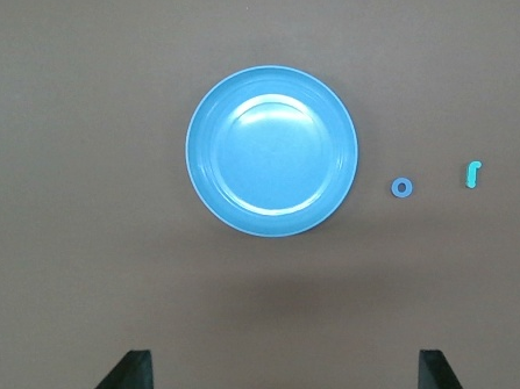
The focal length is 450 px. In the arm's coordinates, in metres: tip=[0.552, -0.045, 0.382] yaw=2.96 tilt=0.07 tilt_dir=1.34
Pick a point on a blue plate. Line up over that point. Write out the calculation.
Blue plate: pixel (271, 150)
Where the gripper would land: (308, 190)
Offset right in the image ≈ -0.043 m
Offset up in the image ≈ 0.049 m
Image right, in the arm's axes = (cos(yaw), sin(yaw)) = (cos(2.96), sin(2.96)) = (-0.984, 0.181)
Image up, in the arm's axes = (-sin(yaw), cos(yaw)) = (-0.181, -0.984)
Move = offset right × image right + offset up × image up = -0.043 × (-0.984, 0.181) + 0.049 × (-0.181, -0.984) = (0.033, -0.056) m
New position = tip + move = (0.552, -0.045) + (0.033, -0.056) = (0.585, -0.101) m
Distance to move = √(0.033² + (-0.056)²) = 0.065 m
Already lined up (within 0.02 m)? 0.065 ≥ 0.02, so no
